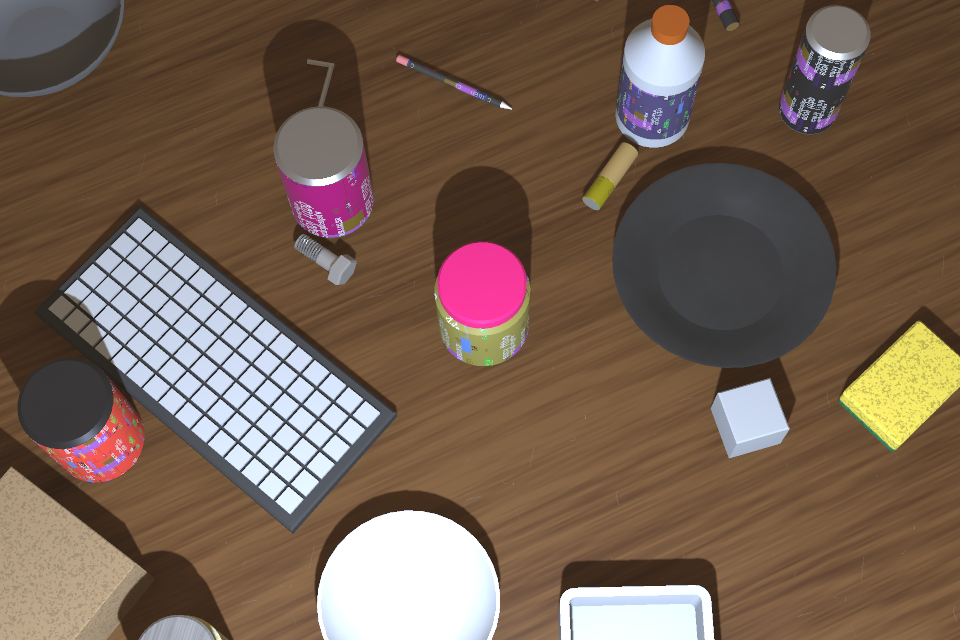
Q: Find the distance between the can seen at (324, 171) and the hex key seen at (327, 78). (in cm) Round it.
A: 18 centimetres.
Q: What's the camera's distance to the can seen at (324, 171), in cm? Round it.
A: 116 centimetres.
Q: the depth at pixel (720, 286), in cm? Round it.
A: 123 centimetres.
Q: How long would a straight line from the plate seen at (724, 265) to the cube seen at (749, 418) be, in cm? Round it.
A: 16 centimetres.
Q: What depth does the camera see the hex key seen at (327, 78) at, in cm? Round it.
A: 131 centimetres.
Q: How far is the plate seen at (724, 265) from me, looking through this camera, in cm? Round it.
A: 123 centimetres.
Q: Estimate the camera's range to the cube seen at (749, 418). (in cm) Round it.
A: 114 centimetres.
